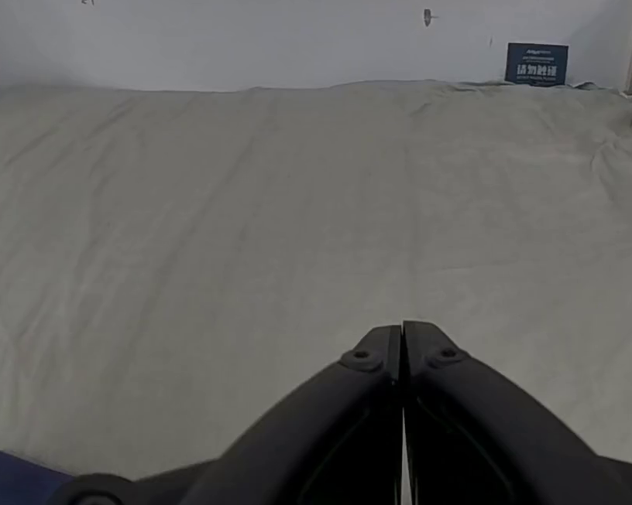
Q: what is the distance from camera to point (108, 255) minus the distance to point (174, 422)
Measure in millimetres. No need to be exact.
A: 178 millimetres
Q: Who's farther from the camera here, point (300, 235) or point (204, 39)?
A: point (204, 39)
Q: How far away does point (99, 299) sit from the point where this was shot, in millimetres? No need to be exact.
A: 501 millimetres
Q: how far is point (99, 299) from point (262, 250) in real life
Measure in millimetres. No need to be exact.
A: 213 millimetres
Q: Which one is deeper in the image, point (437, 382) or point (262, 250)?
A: point (262, 250)
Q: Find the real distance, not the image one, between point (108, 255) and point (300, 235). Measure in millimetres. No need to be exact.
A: 260 millimetres
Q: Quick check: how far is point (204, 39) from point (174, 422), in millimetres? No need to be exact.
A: 1021 millimetres
